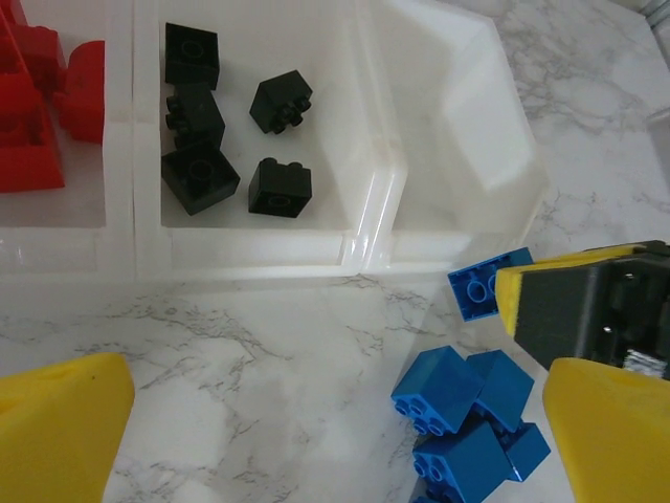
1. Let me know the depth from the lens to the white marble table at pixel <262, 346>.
23.6 cm
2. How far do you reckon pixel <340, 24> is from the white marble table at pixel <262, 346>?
19.5 cm
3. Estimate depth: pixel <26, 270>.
17.3 cm
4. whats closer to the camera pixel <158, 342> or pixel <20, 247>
pixel <20, 247>
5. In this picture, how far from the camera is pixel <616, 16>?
59.1 cm
